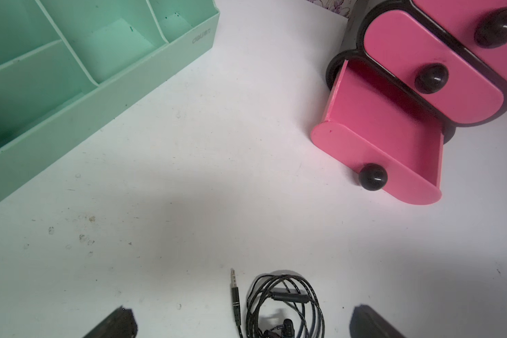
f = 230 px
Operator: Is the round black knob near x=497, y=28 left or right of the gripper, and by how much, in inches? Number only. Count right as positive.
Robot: 8.8
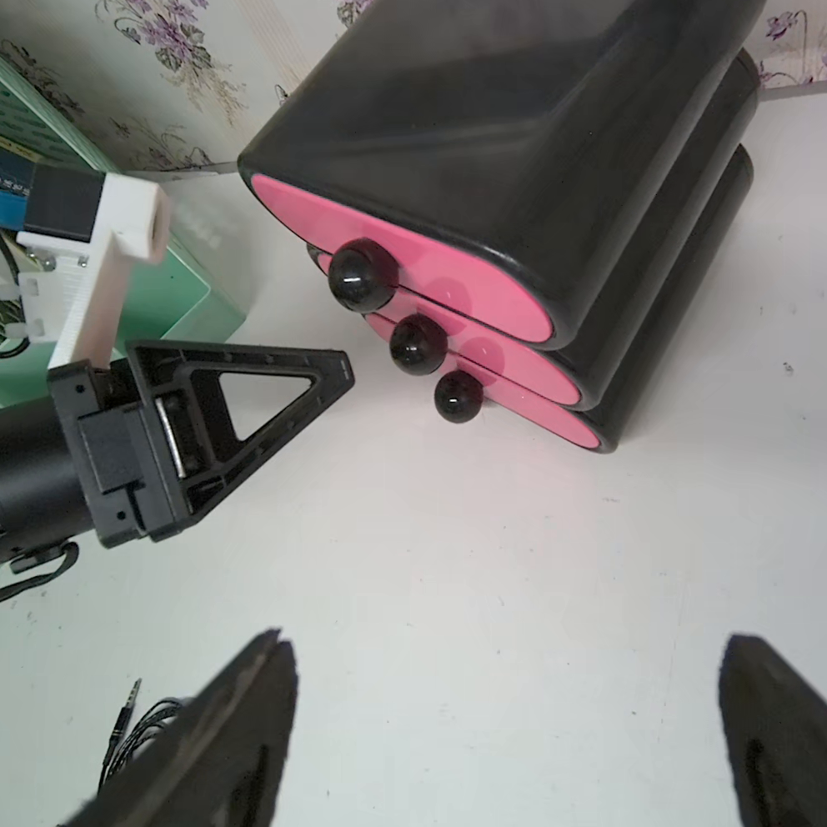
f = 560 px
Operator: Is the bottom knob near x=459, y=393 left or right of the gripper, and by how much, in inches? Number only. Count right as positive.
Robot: -0.9
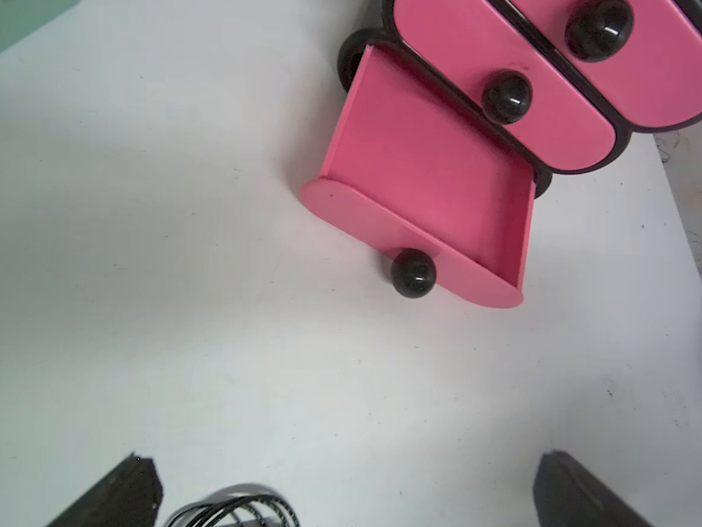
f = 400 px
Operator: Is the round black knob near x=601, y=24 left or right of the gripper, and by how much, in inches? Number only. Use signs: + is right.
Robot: 4.9
